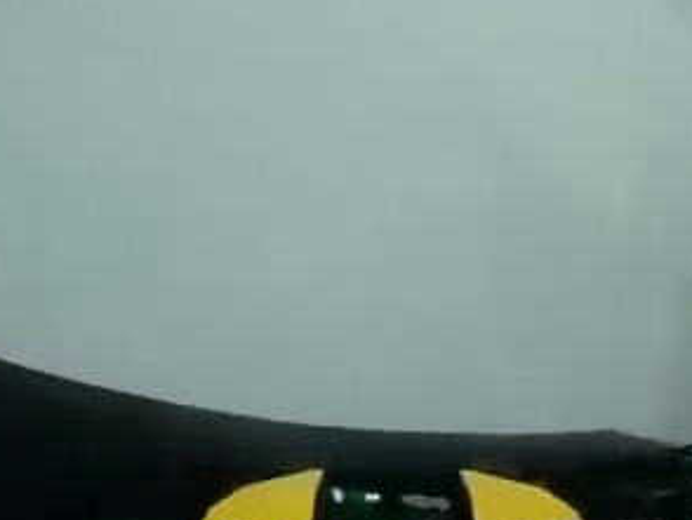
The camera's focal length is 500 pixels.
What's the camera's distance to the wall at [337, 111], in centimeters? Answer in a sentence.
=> Seen from the camera, the wall at [337, 111] lies at a depth of 55.4cm.
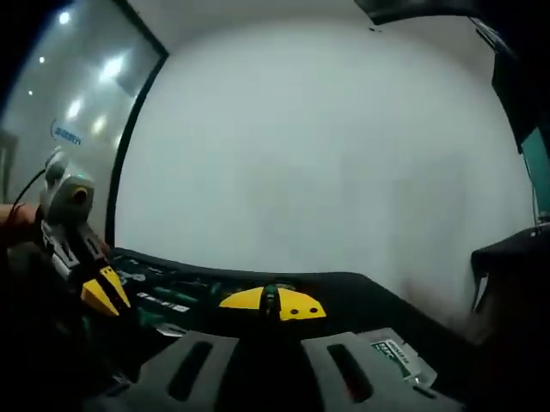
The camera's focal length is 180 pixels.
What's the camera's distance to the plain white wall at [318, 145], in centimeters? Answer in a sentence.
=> Seen from the camera, the plain white wall at [318, 145] lies at a depth of 65.0cm.
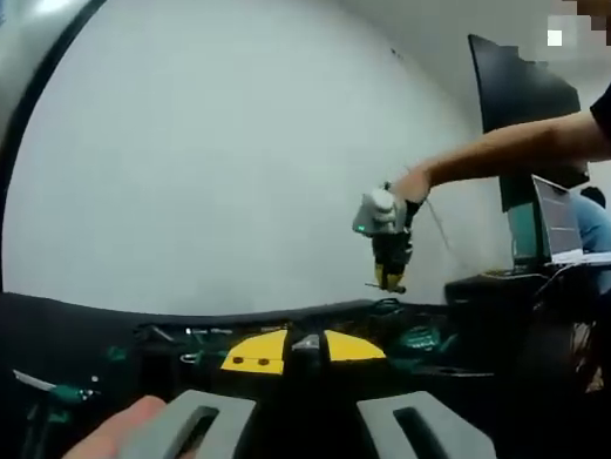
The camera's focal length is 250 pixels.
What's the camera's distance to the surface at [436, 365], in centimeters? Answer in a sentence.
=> Seen from the camera, the surface at [436, 365] lies at a depth of 27.3cm.
